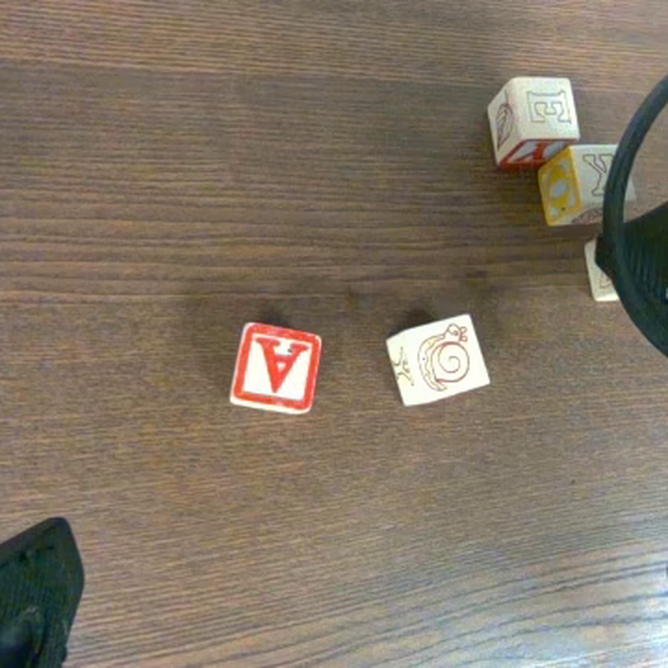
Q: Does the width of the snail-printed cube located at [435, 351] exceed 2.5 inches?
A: no
